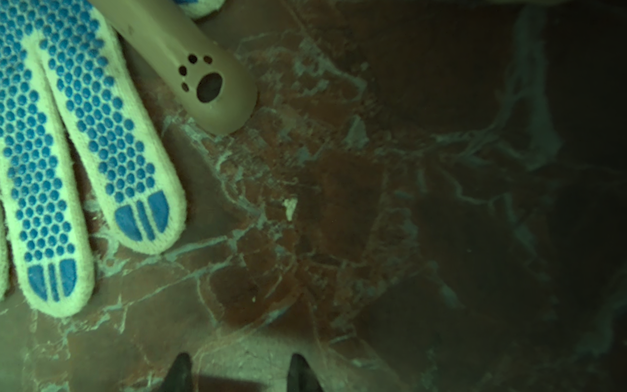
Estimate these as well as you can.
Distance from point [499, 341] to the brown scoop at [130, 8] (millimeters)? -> Roughly 141mm
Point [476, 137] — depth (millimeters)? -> Roughly 111mm
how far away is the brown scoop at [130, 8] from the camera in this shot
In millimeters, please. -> Roughly 89mm
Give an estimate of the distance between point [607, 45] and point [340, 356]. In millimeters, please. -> Roughly 109mm
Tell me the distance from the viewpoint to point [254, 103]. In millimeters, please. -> Roughly 102mm
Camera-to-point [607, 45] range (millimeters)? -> Roughly 109mm
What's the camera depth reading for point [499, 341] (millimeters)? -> Roughly 117mm
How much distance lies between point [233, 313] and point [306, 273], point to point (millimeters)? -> Roughly 27mm
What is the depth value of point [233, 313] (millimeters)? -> Roughly 114mm
